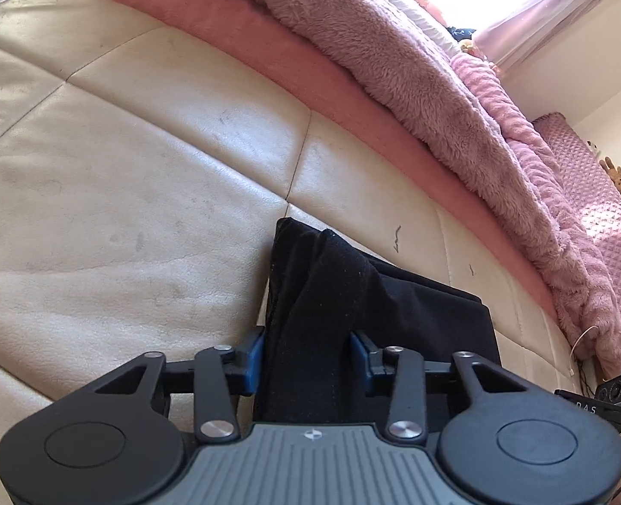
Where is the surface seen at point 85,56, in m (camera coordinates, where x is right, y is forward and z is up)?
(-0.182, 0.173, 0.160)

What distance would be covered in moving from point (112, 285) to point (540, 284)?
31.45 inches

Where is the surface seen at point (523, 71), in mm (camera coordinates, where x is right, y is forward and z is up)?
(1577, 1697, 1359)

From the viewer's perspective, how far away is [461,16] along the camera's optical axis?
1.749 metres

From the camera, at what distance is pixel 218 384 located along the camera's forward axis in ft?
0.259

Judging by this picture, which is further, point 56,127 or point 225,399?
point 56,127

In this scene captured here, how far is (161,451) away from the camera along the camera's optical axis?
49 millimetres

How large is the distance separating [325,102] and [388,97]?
0.309 ft

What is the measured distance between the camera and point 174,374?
8.7 cm

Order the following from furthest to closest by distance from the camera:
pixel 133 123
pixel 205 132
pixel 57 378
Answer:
1. pixel 205 132
2. pixel 133 123
3. pixel 57 378

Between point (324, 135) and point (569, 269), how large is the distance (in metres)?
0.702

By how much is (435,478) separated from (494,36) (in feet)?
8.268

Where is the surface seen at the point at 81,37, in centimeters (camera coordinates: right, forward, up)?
(-20.0, 17.7, 19.0)

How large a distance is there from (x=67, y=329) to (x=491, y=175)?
55.2cm

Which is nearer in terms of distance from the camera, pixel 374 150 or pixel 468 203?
pixel 374 150

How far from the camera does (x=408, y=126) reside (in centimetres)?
40.8

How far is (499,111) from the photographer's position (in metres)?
1.296

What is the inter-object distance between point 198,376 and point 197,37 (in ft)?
1.131

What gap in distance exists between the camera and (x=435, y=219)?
37.5 cm

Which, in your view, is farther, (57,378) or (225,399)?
(57,378)

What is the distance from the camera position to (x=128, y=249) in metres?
0.143

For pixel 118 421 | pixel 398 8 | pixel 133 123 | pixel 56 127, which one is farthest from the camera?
pixel 398 8

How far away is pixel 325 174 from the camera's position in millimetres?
274
